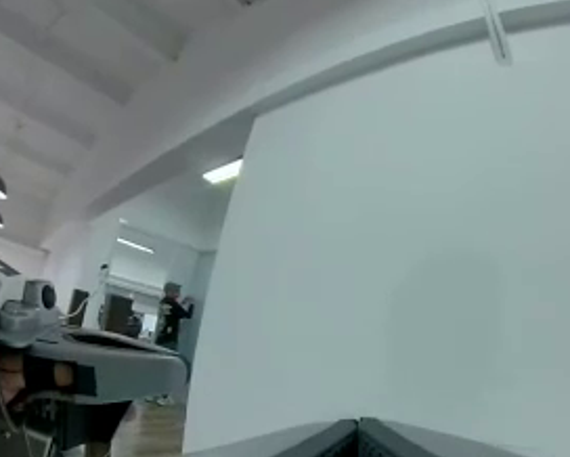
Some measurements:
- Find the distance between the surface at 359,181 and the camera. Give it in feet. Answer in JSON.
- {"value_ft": 2.8}
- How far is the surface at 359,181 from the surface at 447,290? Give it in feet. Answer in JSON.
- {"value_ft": 1.3}
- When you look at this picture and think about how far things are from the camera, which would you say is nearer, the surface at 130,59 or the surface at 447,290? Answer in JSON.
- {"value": "surface at 447,290"}
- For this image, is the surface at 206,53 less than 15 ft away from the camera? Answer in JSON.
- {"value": true}
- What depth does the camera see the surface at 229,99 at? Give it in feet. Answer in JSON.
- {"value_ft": 5.3}
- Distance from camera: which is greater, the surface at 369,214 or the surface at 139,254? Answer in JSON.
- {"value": "surface at 139,254"}
